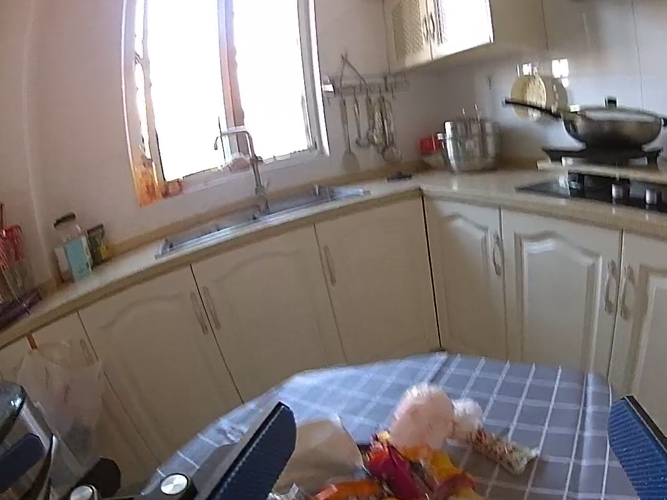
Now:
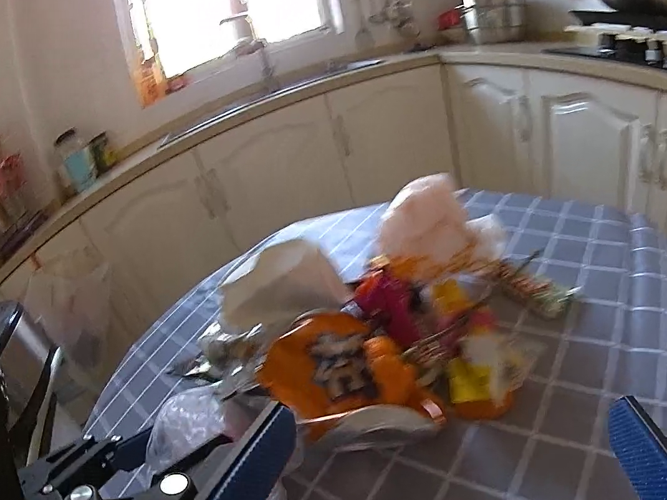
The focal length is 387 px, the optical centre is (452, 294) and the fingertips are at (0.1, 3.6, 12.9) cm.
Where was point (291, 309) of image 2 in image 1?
[317, 469]
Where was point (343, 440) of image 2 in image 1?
out of view
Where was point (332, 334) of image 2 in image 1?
[356, 496]
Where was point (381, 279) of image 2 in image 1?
[389, 454]
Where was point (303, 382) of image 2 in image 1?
out of view
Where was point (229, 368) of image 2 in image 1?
out of view
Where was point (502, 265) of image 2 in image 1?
[479, 432]
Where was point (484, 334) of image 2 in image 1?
[467, 496]
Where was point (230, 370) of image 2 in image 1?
out of view
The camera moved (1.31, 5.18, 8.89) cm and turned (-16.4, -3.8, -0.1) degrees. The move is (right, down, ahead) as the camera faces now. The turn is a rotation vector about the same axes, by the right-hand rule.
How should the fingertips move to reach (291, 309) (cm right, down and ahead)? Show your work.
Match in image 1: (317, 469)
Lens distortion: too large to triangulate
Estimated depth ≈ 24.3 cm
Right of the camera ≈ -10.8 cm
Down from the camera ≈ 1.0 cm
Offset = (right, down, depth) - fingertips = (-10.8, 1.0, 24.3) - (0.1, 3.6, 12.9) = (-10.9, -2.6, 11.4) cm
Would the fingertips close on that exact spot? no
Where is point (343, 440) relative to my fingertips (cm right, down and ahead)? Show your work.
Match in image 1: out of view, so can't triangulate
Estimated depth ≈ 16.1 cm
Right of the camera ≈ -4.9 cm
Down from the camera ≈ 6.6 cm
Offset = (right, down, depth) - fingertips = (-4.9, 6.6, 16.1) - (0.1, 3.6, 12.9) = (-5.0, 3.0, 3.2) cm
Would the fingertips close on that exact spot? no
